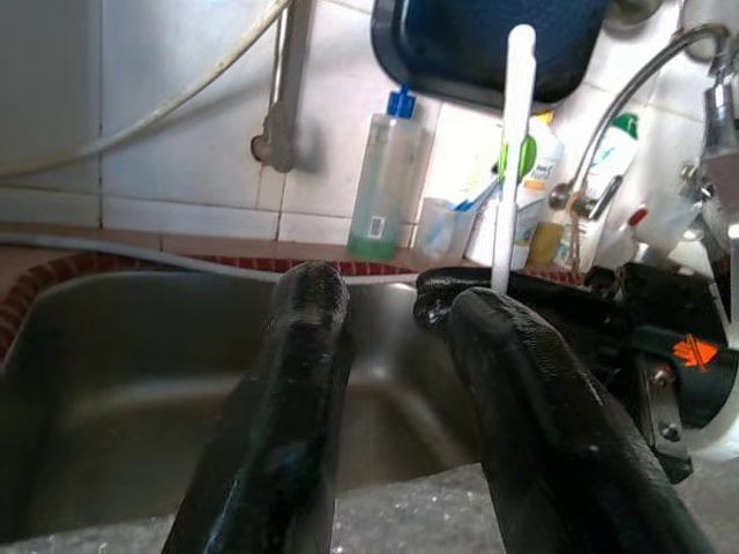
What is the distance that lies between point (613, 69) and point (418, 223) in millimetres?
389

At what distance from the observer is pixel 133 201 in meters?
0.498

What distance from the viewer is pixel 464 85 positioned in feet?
1.827

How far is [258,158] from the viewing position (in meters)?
0.540

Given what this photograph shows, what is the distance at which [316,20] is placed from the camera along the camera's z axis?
51.1 cm

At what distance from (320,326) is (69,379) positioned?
1.412 ft

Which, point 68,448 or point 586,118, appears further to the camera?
point 586,118

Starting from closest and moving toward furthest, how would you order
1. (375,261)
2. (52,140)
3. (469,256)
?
(52,140)
(375,261)
(469,256)

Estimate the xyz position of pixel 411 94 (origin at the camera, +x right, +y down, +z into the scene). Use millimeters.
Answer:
(52, -232, 594)

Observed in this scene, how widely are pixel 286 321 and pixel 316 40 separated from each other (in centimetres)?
52.0

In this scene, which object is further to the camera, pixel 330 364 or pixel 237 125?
pixel 237 125

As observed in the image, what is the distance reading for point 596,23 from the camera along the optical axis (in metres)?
0.555

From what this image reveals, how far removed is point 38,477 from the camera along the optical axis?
351 millimetres

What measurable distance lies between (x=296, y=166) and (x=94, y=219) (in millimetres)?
227

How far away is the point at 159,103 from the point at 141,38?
0.196ft

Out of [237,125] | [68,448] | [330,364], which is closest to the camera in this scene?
[330,364]

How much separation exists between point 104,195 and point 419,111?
387 millimetres

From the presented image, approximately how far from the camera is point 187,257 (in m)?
0.463

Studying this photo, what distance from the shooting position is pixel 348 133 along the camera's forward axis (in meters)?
0.575

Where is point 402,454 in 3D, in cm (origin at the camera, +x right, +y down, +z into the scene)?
(3.4, 19.7, 50.7)

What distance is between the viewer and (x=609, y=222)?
0.736 m

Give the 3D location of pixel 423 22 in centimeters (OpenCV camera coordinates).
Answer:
(5.8, -27.9, 51.1)
